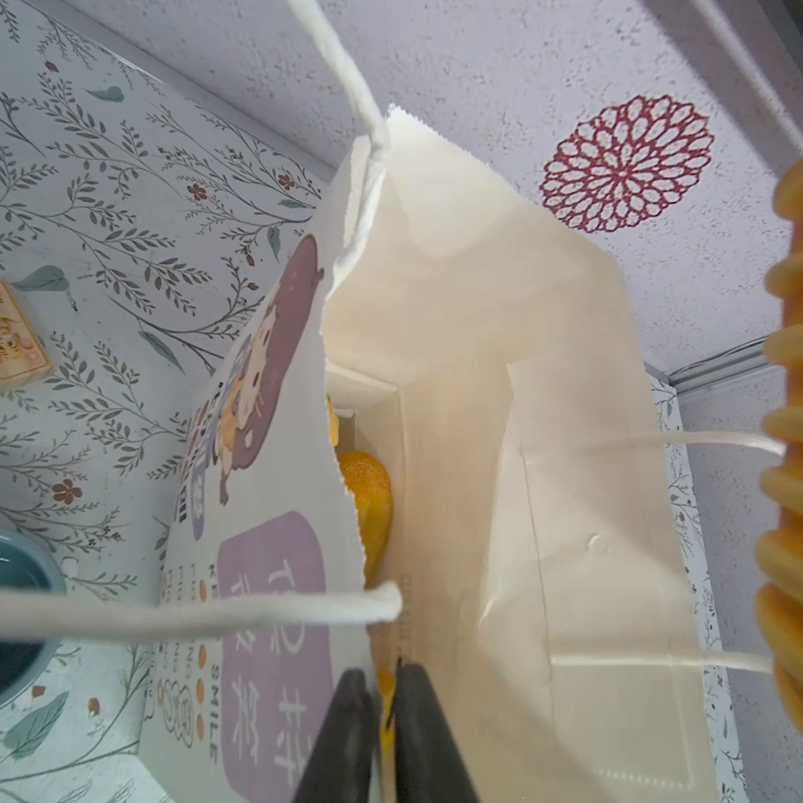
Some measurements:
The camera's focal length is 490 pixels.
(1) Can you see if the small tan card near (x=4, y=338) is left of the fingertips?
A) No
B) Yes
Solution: B
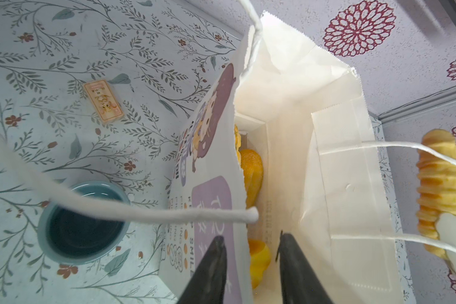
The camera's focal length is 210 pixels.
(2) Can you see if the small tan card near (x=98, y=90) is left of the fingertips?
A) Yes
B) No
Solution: A
